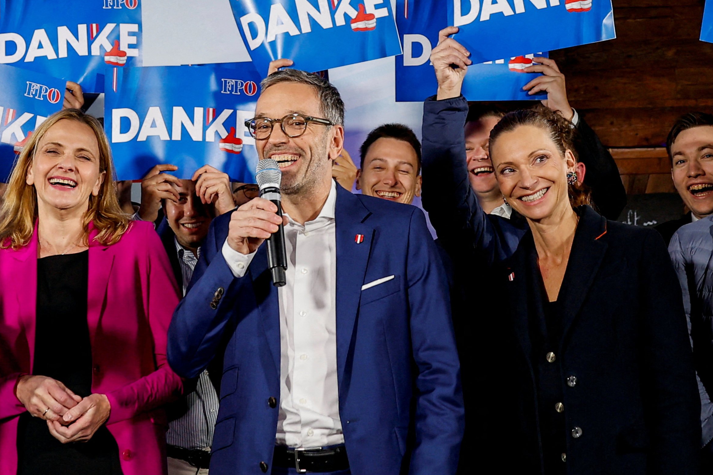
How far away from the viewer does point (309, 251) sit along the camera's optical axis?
2.31 m

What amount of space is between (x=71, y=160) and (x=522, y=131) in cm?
119

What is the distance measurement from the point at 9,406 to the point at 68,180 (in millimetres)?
625

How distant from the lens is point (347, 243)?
88.6 inches

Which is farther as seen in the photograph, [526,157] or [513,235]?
[513,235]

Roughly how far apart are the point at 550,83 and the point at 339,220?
1690mm

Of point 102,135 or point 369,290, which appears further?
point 102,135

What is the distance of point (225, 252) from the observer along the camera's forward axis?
82.5 inches

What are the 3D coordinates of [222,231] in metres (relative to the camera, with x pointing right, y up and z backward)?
(-0.32, 0.01, -2.31)

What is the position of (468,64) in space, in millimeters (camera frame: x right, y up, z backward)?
(360, 557, -3221)

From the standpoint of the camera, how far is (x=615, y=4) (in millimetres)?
7233

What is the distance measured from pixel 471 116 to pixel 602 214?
3.31ft

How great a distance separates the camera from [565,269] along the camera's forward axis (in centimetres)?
249

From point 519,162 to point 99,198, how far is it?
3.65ft

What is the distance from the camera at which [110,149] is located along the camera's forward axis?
3.12 m

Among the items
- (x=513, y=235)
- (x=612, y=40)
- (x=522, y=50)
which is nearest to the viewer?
(x=513, y=235)

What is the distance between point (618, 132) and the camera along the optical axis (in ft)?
23.3

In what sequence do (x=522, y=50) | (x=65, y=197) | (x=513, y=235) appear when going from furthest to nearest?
1. (x=522, y=50)
2. (x=513, y=235)
3. (x=65, y=197)

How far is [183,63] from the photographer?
4.78m

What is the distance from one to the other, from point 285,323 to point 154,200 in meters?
1.56

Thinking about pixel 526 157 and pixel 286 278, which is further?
pixel 526 157

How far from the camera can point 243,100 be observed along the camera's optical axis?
3.87 meters

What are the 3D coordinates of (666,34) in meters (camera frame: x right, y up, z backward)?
(2.20, 1.44, -7.23)
